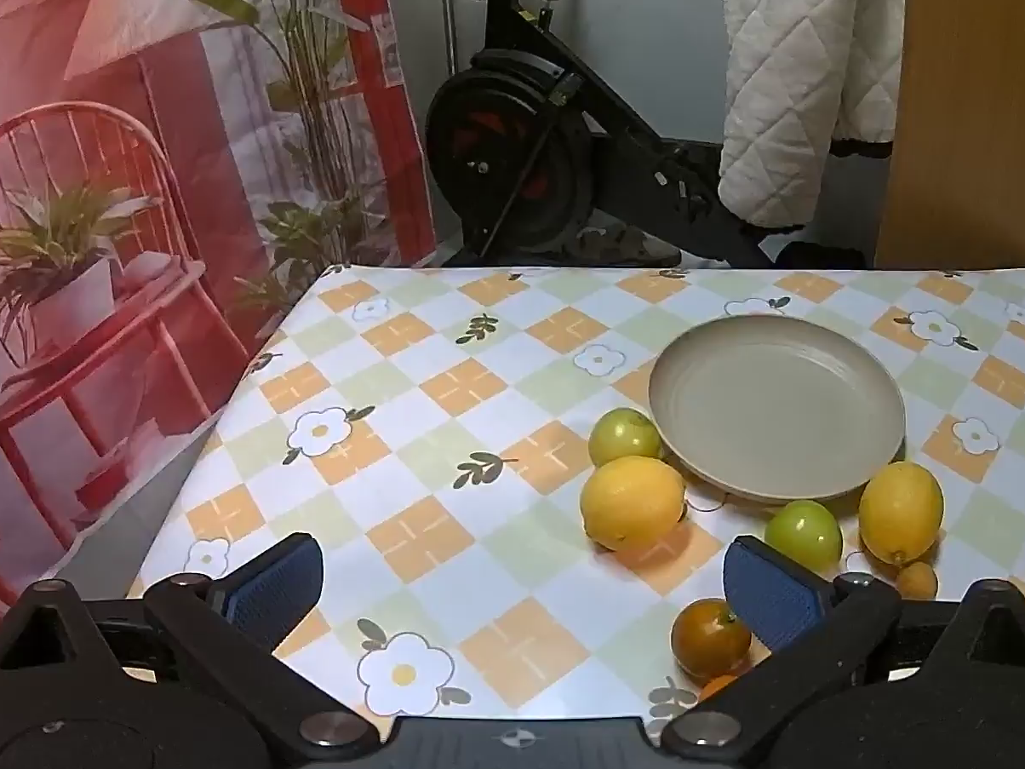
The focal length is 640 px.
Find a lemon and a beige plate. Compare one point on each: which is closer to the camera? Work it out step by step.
Lemon: pixel (635, 496), depth ≈ 36.4 cm
Beige plate: pixel (777, 408), depth ≈ 45.8 cm
Depths: 36.4 < 45.8
Closer to the camera: lemon
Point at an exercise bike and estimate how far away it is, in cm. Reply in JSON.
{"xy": [531, 142], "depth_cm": 132.2}
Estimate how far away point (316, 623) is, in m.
0.372
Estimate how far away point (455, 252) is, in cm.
169.9
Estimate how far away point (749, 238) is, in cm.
121.1
